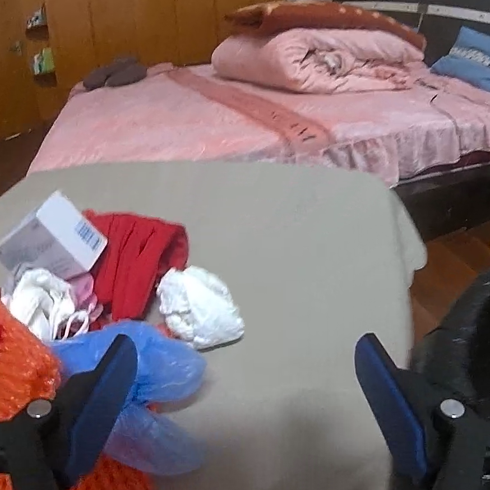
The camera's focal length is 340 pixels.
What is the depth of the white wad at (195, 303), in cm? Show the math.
Physical span ≈ 5.5 cm
Edge pixels: (177, 269), (218, 346)
Apparent span = √((218 - 177)² + (346 - 269)²) = 87 px
Distance = focal length × physical span / apparent span = 340 × 5.5 / 87 = 21.5 cm
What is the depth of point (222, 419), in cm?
17.8
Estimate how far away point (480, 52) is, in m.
1.14
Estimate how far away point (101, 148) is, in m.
0.73
